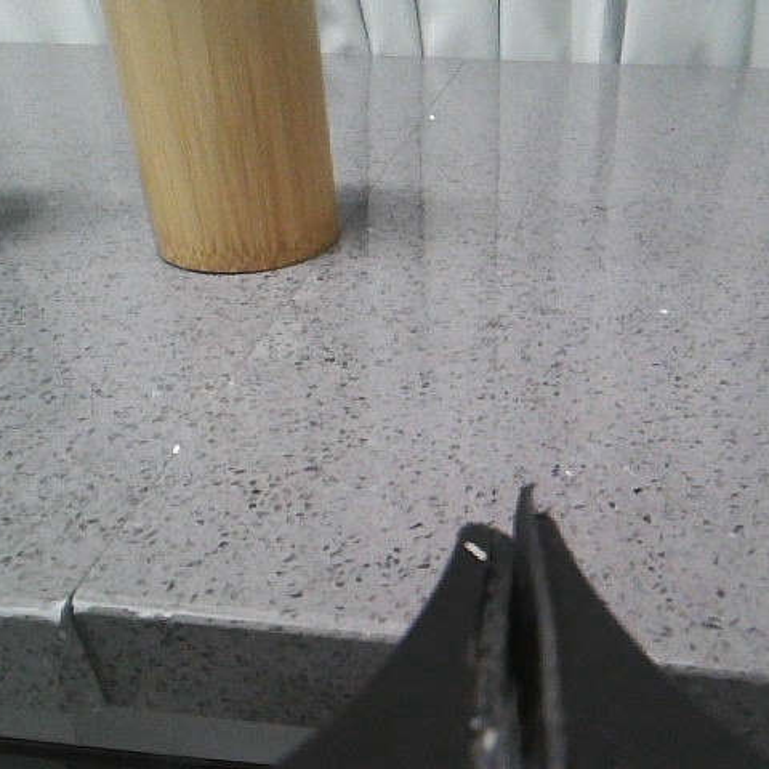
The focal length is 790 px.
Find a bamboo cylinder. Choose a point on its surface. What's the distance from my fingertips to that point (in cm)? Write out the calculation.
Where the fingertips would meet: at (514, 582), depth: about 11.7 cm
Bamboo cylinder: at (220, 76), depth: about 29.2 cm
Forward = object depth - fingertip depth = 29.2 - 11.7 = 17.5 cm
Right of the fingertips: about -10.4 cm
Down from the fingertips: about -13.8 cm
Total distance = sqrt(forward^2 + right^2 + down^2) = sqrt(17.5^2 + (-10.4)^2 + (-13.8)^2) = 24.6 cm
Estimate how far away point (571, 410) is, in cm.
25.2
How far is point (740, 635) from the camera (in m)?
0.178
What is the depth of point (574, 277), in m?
0.337
